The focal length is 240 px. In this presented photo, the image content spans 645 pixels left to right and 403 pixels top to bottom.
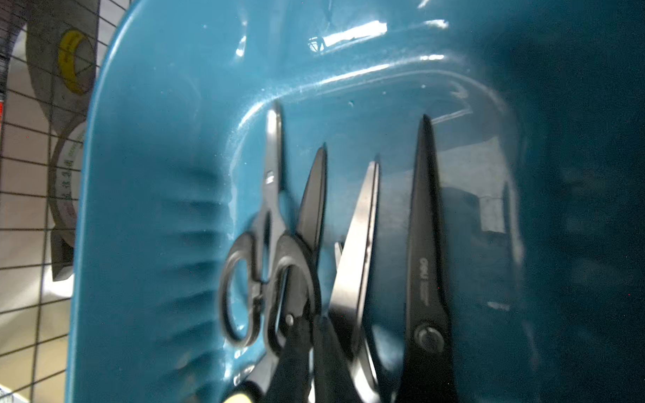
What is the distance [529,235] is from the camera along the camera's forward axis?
7.8 cm

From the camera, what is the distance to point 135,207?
0.325 feet

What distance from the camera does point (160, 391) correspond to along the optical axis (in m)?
0.10

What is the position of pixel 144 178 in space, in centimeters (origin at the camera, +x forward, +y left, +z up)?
(10.2, 7.9, 1.0)

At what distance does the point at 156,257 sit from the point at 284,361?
7.7 centimetres

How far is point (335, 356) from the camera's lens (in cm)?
6.6

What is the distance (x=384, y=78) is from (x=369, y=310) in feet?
0.29

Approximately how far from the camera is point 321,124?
112 mm

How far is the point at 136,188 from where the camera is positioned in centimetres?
9.9

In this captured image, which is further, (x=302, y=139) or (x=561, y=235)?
(x=302, y=139)

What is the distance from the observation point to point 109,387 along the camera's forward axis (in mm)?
90

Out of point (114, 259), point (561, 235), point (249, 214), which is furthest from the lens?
point (249, 214)

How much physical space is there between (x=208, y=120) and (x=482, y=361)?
14.6 cm

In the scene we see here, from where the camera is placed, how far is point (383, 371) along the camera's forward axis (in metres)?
0.10

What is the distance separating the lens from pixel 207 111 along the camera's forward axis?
113 millimetres

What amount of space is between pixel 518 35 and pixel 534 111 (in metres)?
0.02

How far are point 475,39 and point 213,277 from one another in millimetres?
149

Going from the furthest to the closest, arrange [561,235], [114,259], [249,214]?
[249,214]
[114,259]
[561,235]

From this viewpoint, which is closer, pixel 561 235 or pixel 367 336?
pixel 561 235

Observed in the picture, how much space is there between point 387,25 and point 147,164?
11.1 cm

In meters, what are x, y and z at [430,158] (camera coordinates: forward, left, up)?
(0.089, -0.040, 0.015)

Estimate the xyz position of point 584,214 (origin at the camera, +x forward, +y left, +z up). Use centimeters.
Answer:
(6.7, -7.1, -0.3)
